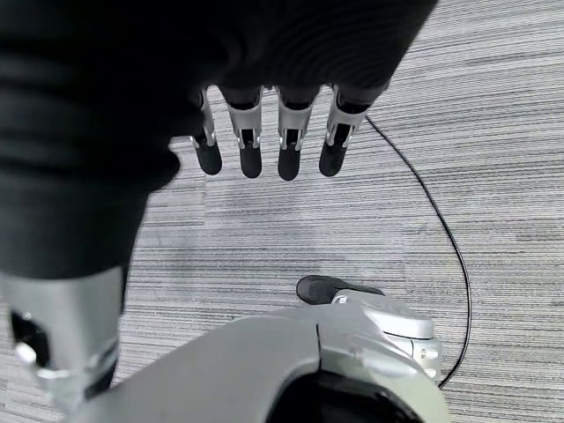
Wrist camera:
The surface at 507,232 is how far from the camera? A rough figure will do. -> 0.50 m.
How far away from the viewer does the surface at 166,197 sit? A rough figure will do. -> 0.65 m.
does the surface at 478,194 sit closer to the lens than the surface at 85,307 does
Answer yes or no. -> No.
